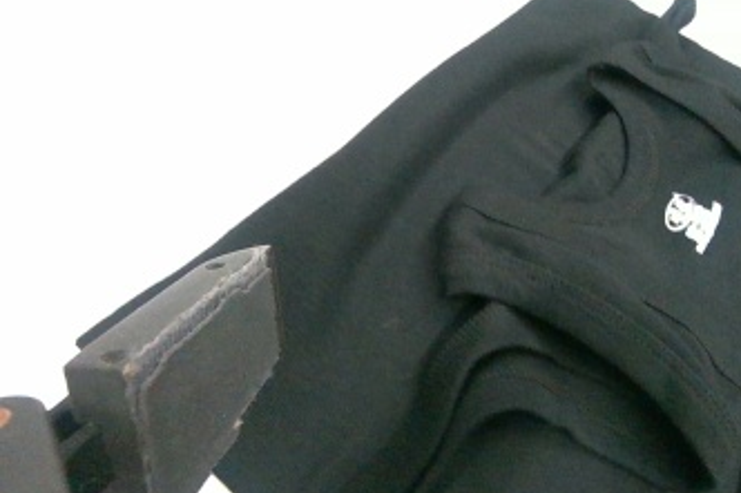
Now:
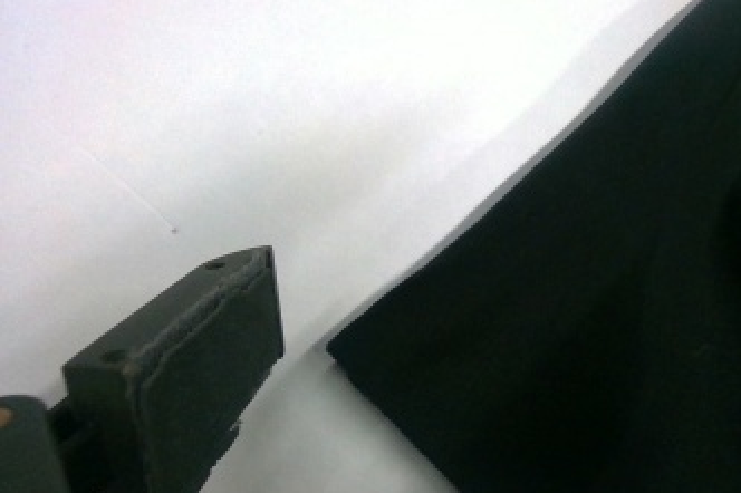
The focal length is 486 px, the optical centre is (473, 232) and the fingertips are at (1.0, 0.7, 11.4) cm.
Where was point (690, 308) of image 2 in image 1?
[389, 293]
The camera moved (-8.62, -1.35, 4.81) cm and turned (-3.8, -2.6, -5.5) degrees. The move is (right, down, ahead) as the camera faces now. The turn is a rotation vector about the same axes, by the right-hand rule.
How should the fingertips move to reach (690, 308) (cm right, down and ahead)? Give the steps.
Match in image 1: (389, 293)
Lens distortion: small
Without the rotation = (389, 293) rotated by (3.8, 2.6, 5.5) degrees = (408, 253)
Shift in x = 408 - 690 = -282 px
Pixels from centre = 408 - 473 = -65 px
Depth = (focal length * move right - pixels from centre * move ahead) / shift = (486 * (-8.62) - (-65) * 4.81) / (-282) = (-4189.32 - (-312.65)) / (-282) = -3876.67 / (-282) = 13.7 cm
Right of the camera = (x - centre x) * depth / focal length = (690 - 473) * 13.7 / 486 = 6.1 cm
Down from the camera = (y - centre y) * depth / focal length = (308 - 232) * 13.7 / 486 = 2.1 cm
Offset = (right, down, depth) - fingertips = (6.1, 2.1, 13.7) - (1.0, 0.7, 11.4) = (5.1, 1.4, 2.3) cm
Would closing now pinch that exact spot? no
